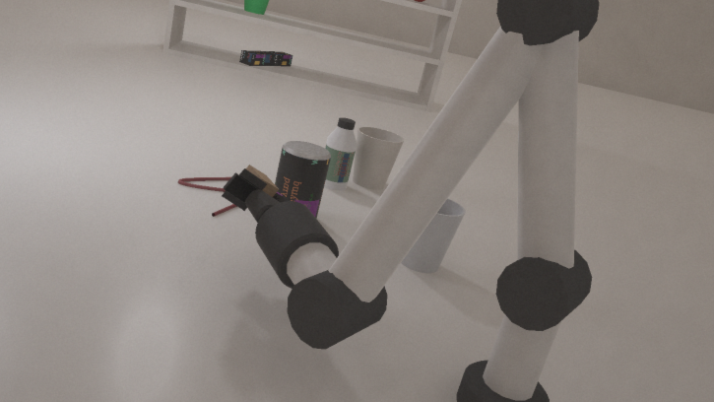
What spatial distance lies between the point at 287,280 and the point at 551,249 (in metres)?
0.259

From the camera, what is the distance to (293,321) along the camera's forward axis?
1.972 ft

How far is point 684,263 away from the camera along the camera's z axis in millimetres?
1248

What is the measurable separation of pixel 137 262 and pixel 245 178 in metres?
0.167

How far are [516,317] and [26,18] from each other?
6.290 ft

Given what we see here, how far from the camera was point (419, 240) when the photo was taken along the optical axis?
90.8 centimetres

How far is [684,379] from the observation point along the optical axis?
2.679 feet

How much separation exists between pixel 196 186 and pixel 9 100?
0.466m

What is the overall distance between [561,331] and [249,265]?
41.2 centimetres

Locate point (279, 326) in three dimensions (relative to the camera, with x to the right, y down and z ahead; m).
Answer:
(-0.084, 0.136, 0.709)

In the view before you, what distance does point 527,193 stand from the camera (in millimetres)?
582

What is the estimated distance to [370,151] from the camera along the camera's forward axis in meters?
1.189

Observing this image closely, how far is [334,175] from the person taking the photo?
1.159m

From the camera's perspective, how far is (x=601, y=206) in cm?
149.4

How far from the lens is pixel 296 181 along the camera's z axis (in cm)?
95.6

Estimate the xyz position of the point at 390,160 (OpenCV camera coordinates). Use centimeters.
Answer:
(6.1, -7.5, 120.4)

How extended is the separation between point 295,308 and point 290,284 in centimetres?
7.4

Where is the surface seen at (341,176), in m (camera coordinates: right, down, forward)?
(-0.028, -0.043, 1.162)
